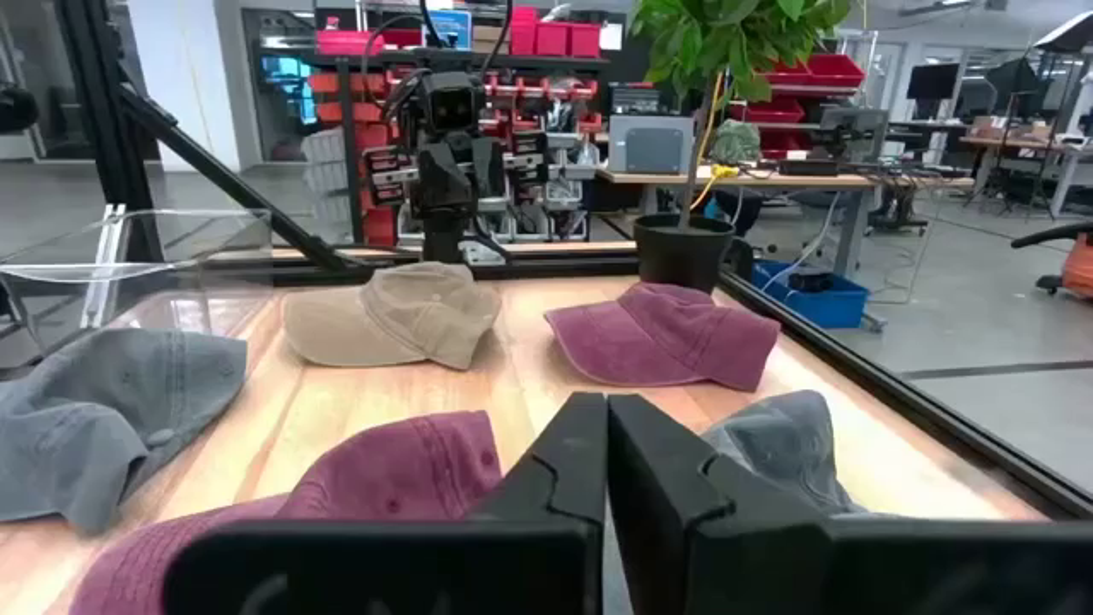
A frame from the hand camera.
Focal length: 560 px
The image puts the maroon hat at pixel [658, 339] at a depth of 49.0 centimetres.
A ruler laid along the maroon hat at pixel [658, 339] would read about 19.0 centimetres.
